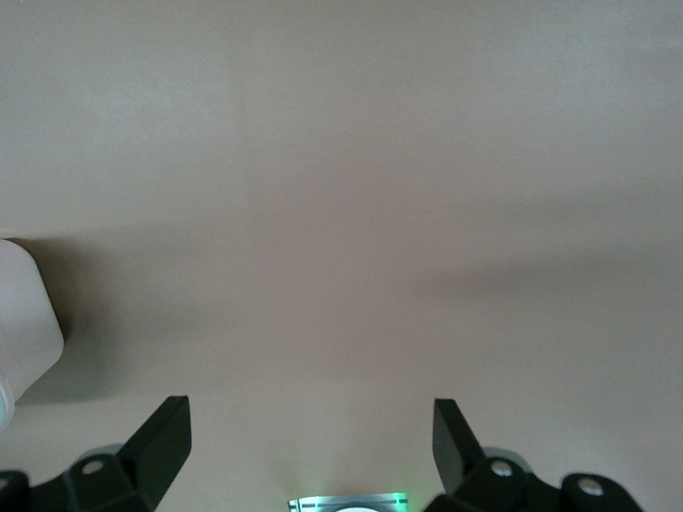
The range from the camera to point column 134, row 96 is 50 cm.
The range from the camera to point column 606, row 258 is 55 cm.
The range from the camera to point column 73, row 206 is 54 cm.
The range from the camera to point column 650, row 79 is 48 cm.
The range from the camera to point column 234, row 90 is 50 cm.
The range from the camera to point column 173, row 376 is 62 cm.
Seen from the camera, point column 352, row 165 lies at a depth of 52 cm.
